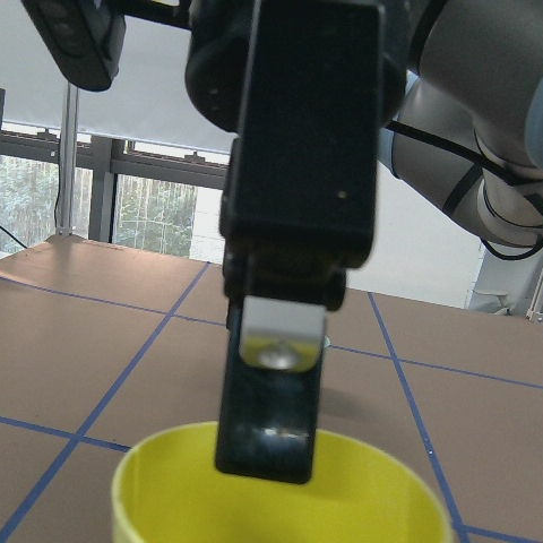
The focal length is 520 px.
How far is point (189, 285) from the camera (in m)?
1.114
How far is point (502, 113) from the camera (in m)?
0.232
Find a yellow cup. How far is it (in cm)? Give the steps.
Location: (363, 497)
Edge pixels: (113, 483), (422, 483)
Apparent span = 422 - 113 = 309 px
Real span ≈ 10.2 cm
Depth = focal length · real span / apparent span = 520 · 10.2 / 309 = 17.2 cm
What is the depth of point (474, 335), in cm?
108.9
